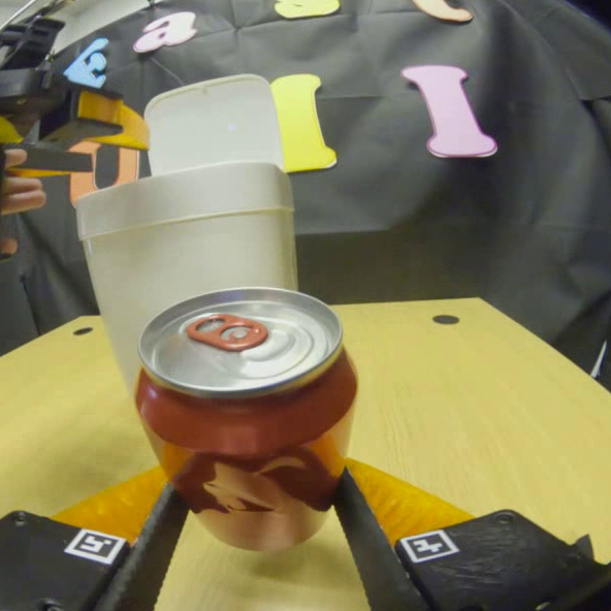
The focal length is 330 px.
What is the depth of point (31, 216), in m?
0.86
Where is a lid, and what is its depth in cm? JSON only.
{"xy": [240, 342], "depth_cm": 8.5}
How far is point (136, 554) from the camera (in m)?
0.06
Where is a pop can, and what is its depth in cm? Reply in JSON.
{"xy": [245, 396], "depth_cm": 7.2}
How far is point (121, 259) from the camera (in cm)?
26.9
